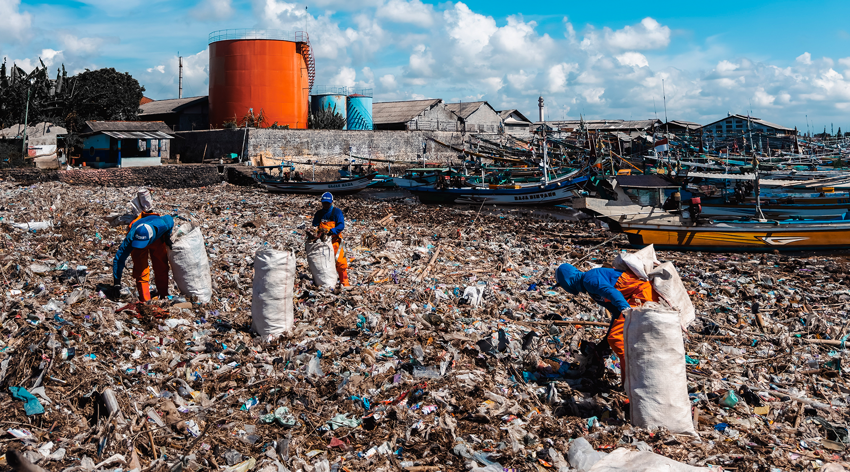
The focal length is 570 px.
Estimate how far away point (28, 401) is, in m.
3.896
